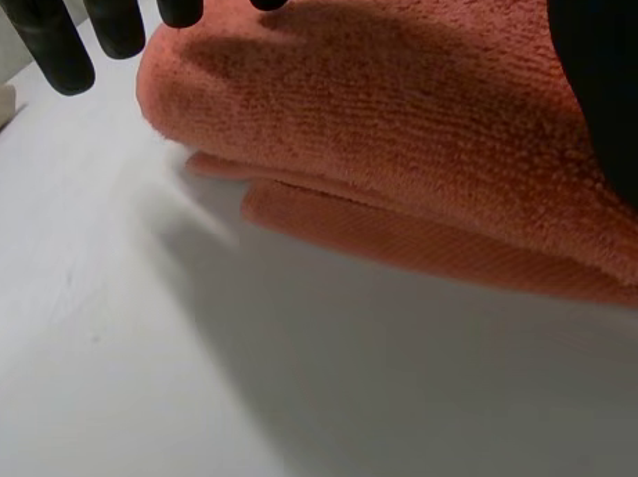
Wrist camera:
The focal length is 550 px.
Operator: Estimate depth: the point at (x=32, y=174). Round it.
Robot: That's 32 cm.
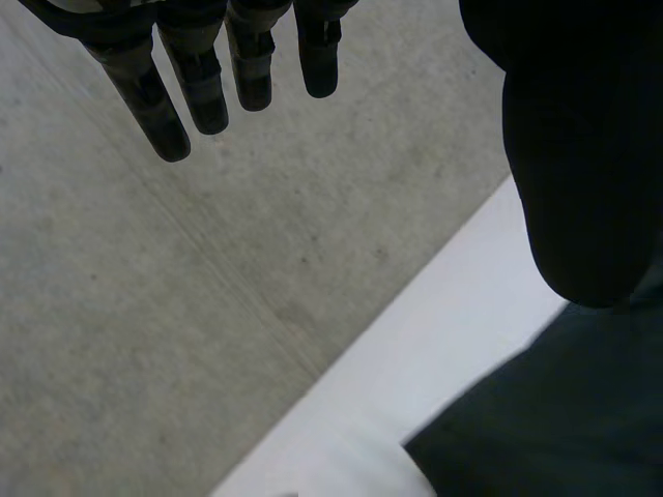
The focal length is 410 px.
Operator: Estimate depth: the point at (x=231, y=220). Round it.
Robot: That's 60 cm.
